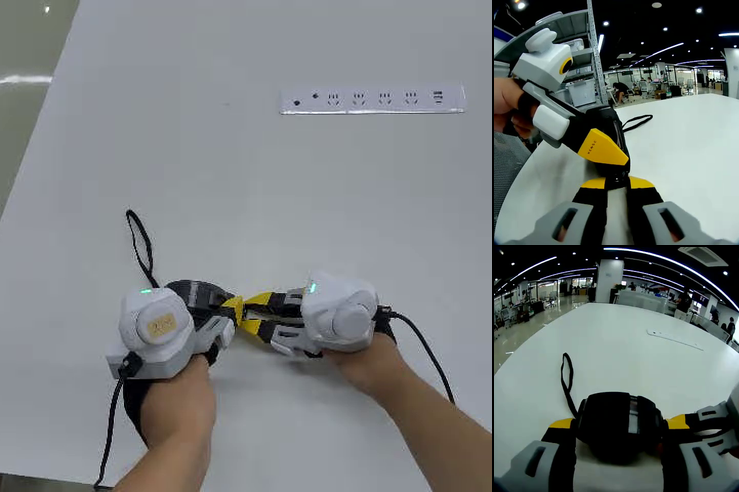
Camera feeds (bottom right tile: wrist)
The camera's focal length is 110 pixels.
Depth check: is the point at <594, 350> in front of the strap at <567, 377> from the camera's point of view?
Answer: No.
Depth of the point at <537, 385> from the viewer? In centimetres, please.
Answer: 16.9 centimetres.
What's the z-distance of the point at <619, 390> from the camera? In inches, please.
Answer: 7.3 inches.
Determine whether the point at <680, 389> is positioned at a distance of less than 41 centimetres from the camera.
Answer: Yes.
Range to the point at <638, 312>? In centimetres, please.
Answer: 66.5 centimetres.
